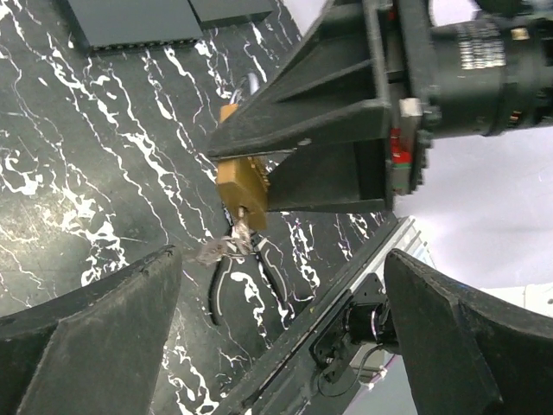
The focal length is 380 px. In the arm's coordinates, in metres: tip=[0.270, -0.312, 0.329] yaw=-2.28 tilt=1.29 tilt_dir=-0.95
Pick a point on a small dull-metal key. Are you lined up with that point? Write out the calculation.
Small dull-metal key: at (239, 230)
Going straight down, the gripper lands at: (87, 302)
Error right in the picture ≈ 0.009 m
Error up in the picture ≈ 0.022 m
Picture right, in the arm's axes = (cos(yaw), sin(yaw)) = (cos(-2.28), sin(-2.28)) = (-0.651, -0.759)
Picture up, in the arm's axes = (-sin(yaw), cos(yaw)) = (0.759, -0.651)
Move = error right · picture right + error up · picture up = 0.009 · (-0.651, -0.759) + 0.022 · (0.759, -0.651) = (0.011, -0.021) m
New position = tip + move = (0.270, -0.312) + (0.011, -0.021) = (0.281, -0.333) m
Length of the move = √(0.011² + (-0.021)²) = 0.024 m
Lined up (within 0.02 m)? 0.024 ≥ 0.02, so no
